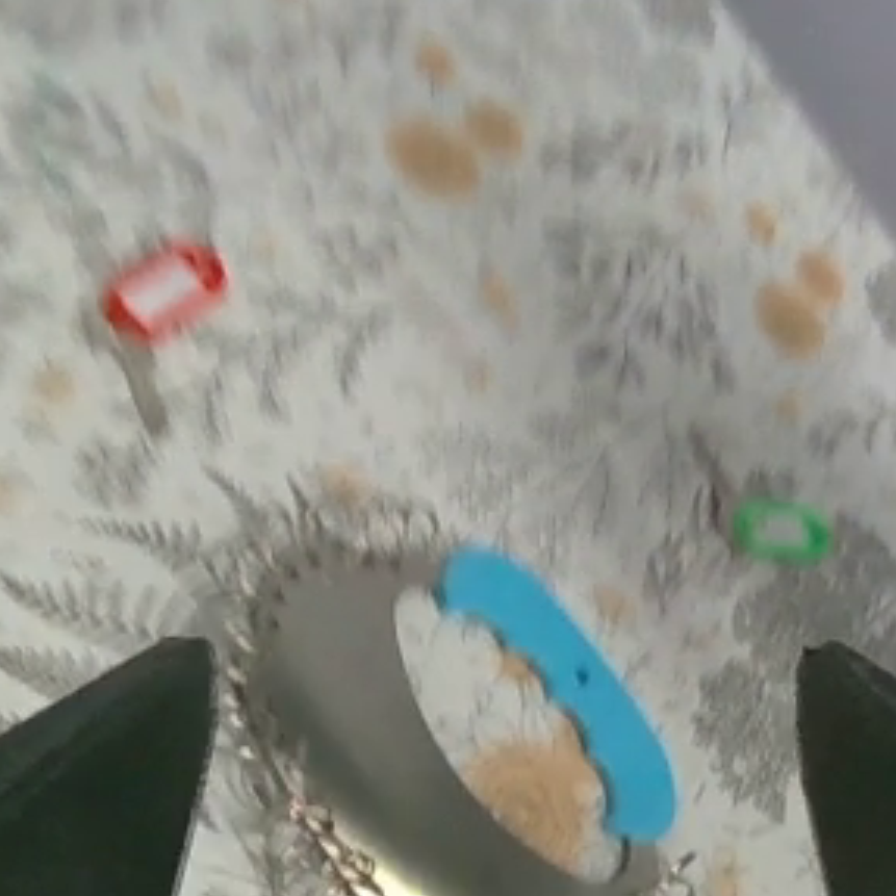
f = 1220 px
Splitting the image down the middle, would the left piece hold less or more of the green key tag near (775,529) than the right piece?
less
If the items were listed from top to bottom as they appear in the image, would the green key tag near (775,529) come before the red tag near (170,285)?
no
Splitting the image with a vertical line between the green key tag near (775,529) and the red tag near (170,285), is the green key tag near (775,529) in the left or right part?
right
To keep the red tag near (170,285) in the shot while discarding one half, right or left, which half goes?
right
